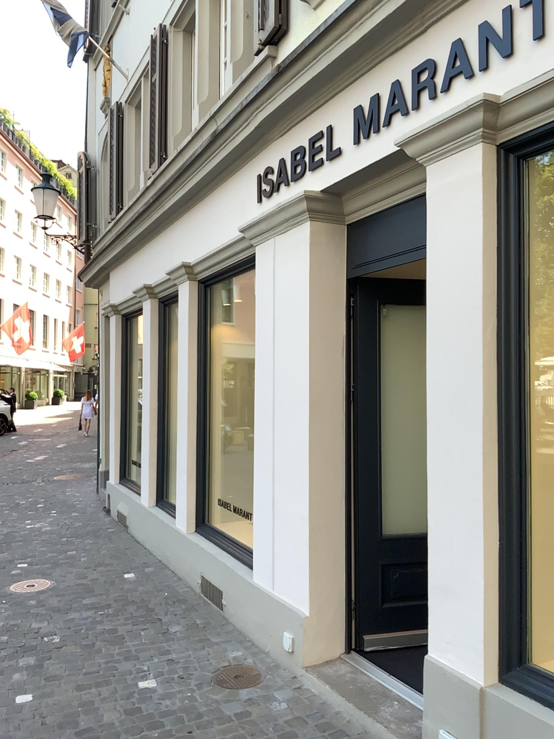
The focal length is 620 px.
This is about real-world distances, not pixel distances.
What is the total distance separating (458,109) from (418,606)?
2.72 m

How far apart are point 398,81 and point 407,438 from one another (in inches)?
80.1

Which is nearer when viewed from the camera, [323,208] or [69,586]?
[323,208]

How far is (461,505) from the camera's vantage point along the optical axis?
2408mm

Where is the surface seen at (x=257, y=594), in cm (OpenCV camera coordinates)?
(-13, 143, 390)

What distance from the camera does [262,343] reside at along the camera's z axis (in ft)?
12.3

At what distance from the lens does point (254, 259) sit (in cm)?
414

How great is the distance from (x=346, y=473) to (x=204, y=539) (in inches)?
68.9

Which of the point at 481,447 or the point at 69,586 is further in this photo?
the point at 69,586

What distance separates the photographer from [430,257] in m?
2.57

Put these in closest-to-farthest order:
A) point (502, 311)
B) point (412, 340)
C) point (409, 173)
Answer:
point (502, 311) < point (409, 173) < point (412, 340)

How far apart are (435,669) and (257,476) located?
1.57 metres

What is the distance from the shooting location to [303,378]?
3541 mm

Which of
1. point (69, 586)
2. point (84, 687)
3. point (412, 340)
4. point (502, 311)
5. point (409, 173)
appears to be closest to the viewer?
point (502, 311)

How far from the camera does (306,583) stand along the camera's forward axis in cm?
348

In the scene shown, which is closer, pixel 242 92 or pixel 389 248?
pixel 389 248

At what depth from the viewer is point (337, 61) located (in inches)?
119

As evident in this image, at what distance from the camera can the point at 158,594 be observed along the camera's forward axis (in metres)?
4.78

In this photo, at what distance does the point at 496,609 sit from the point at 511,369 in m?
0.91

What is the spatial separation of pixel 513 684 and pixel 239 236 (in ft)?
9.93

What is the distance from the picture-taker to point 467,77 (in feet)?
7.91

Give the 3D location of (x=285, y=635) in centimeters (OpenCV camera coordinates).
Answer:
(4, 153, 353)

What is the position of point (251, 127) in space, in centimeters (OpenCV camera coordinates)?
(-17, -148, 381)
